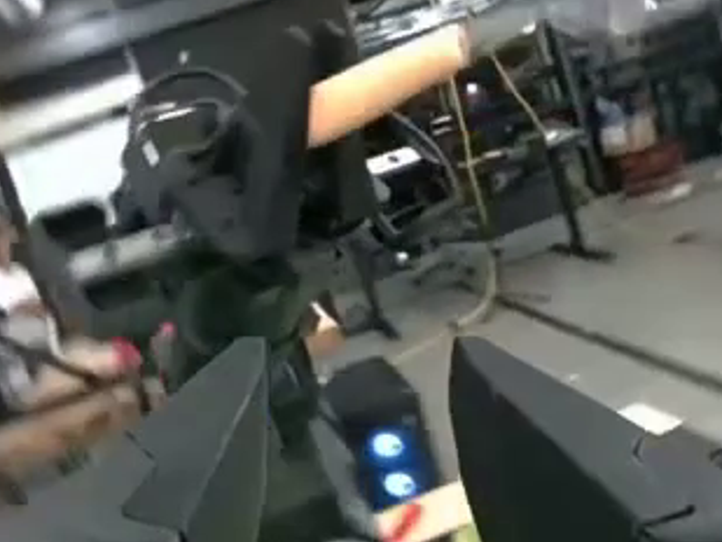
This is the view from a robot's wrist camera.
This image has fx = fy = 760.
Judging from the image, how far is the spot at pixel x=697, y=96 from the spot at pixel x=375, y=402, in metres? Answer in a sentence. I get 4.2 m.
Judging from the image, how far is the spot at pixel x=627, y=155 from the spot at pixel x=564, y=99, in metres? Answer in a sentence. I get 0.7 m.
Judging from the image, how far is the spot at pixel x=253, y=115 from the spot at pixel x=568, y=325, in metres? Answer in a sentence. I get 3.6 m.
